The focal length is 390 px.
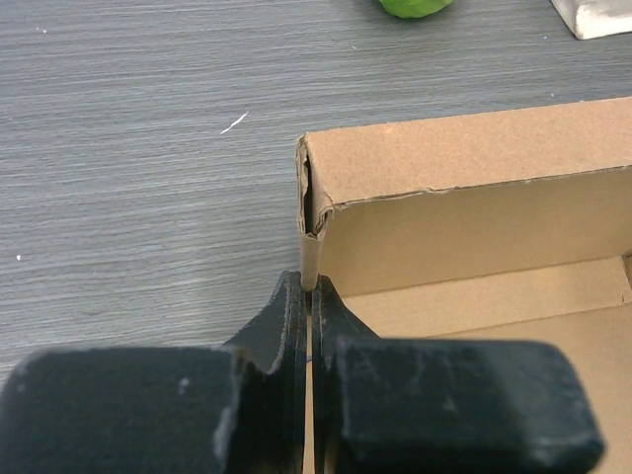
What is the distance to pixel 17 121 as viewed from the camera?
268 millimetres

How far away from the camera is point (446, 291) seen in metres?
0.224

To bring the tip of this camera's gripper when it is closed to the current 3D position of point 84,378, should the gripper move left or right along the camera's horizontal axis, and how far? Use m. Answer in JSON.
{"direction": "left", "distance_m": 0.016}

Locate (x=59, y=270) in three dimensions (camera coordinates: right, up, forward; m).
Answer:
(-0.155, -0.019, 0.231)

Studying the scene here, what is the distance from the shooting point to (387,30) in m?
0.306

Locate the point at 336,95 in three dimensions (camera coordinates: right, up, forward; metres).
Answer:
(0.014, 0.105, 0.281)

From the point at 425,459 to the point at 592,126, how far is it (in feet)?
0.429

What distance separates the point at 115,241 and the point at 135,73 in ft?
0.437

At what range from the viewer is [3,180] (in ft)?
0.825

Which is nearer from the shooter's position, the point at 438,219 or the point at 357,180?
the point at 357,180

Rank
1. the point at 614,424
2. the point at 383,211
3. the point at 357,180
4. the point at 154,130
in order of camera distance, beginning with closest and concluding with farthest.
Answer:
the point at 357,180 → the point at 383,211 → the point at 614,424 → the point at 154,130

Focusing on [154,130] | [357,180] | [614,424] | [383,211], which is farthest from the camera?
[154,130]

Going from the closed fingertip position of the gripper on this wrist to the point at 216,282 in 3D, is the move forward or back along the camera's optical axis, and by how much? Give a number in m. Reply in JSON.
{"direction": "forward", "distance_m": 0.081}

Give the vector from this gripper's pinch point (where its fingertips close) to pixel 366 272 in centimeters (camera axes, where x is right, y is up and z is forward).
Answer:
(2.8, 0.2, 4.4)

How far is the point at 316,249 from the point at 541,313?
172 millimetres

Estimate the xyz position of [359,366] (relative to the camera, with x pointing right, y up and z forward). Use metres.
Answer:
(0.004, -0.012, 0.036)

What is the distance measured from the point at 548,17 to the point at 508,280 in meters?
0.237

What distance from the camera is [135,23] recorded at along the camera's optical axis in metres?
0.303

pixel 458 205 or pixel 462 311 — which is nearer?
pixel 458 205

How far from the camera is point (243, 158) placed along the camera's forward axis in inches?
10.27

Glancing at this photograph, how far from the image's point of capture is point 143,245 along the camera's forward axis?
0.238 meters

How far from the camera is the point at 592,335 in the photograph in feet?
0.727

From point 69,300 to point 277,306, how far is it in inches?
6.97

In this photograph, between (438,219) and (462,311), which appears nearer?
(438,219)

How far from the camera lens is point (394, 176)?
11.1 cm

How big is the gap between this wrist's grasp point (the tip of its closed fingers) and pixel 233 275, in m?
0.095

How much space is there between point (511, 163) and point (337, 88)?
197 millimetres
